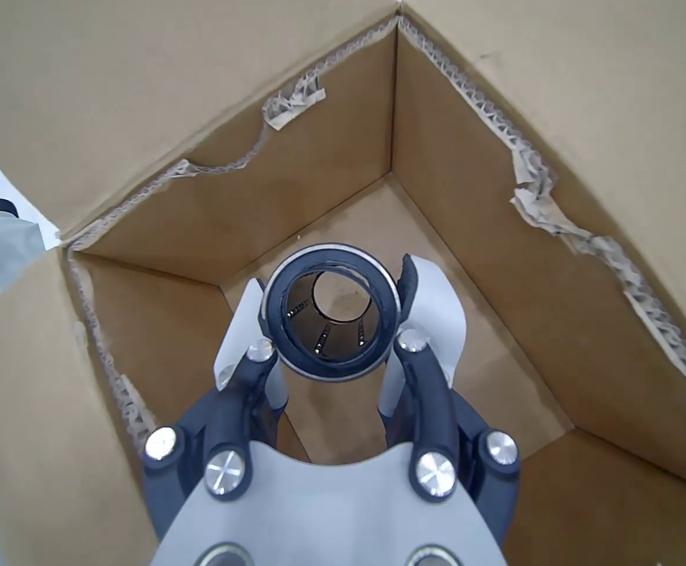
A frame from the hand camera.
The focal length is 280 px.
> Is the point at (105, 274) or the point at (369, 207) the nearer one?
The point at (105, 274), I think.
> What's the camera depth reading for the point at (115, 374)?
The point at (115, 374) sits about 0.135 m away.
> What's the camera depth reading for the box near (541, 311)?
Around 0.179 m.
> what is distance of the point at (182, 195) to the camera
It's roughly 0.162 m from the lens.
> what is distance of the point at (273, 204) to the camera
About 0.221 m from the camera.
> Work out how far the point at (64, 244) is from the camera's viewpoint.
Roughly 0.145 m from the viewpoint.
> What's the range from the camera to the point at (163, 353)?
About 0.171 m.
